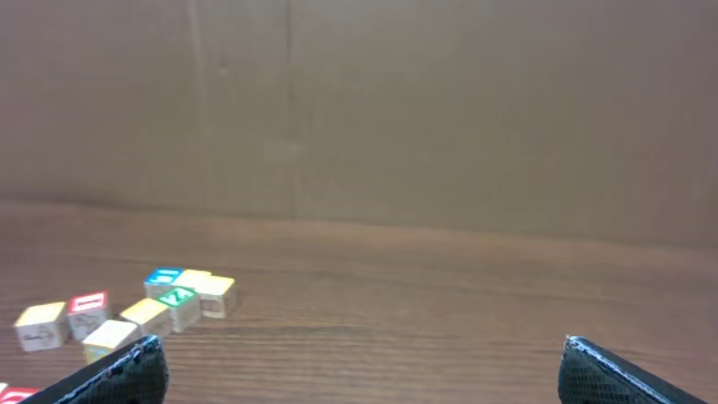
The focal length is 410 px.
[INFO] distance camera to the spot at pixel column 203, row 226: 62.5cm.
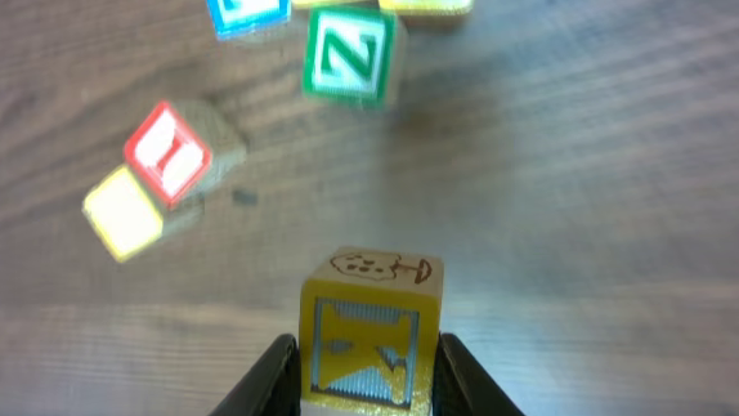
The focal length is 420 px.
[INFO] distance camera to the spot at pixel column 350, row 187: 18.2cm.
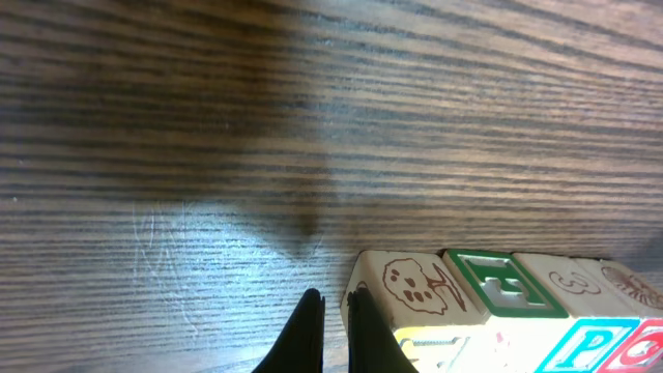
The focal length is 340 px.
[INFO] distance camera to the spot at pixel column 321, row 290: 11.4cm.
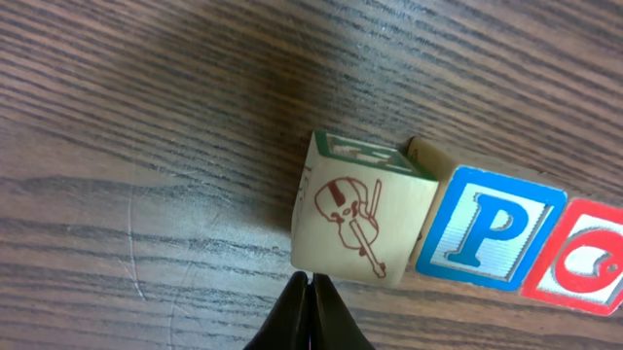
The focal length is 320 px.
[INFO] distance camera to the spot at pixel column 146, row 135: 9.8cm.
